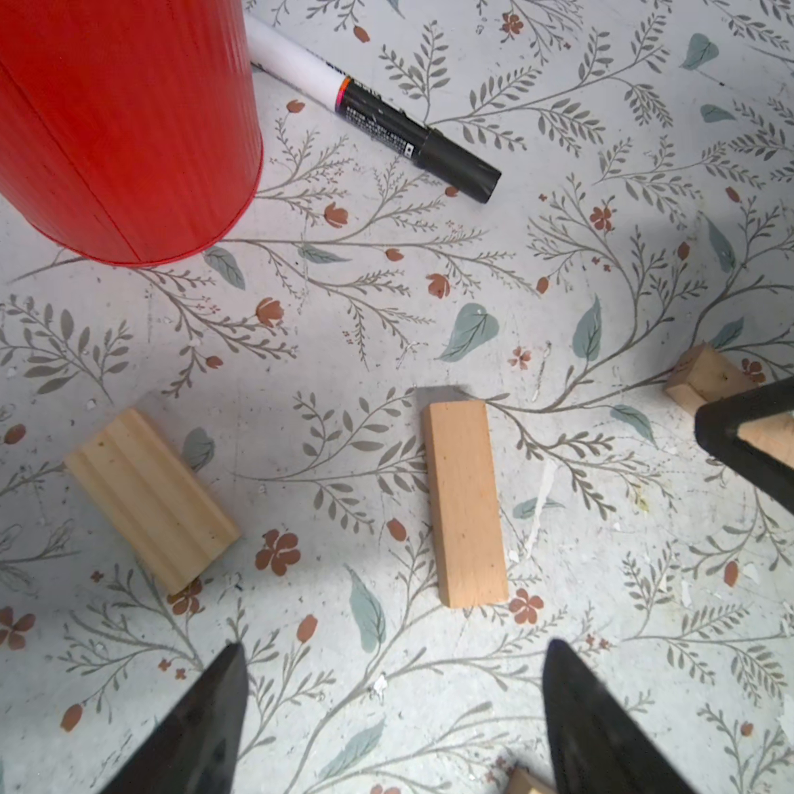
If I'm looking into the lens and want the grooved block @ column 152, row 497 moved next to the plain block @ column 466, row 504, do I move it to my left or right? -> left
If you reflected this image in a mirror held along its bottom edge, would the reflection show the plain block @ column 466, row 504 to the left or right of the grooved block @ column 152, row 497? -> right
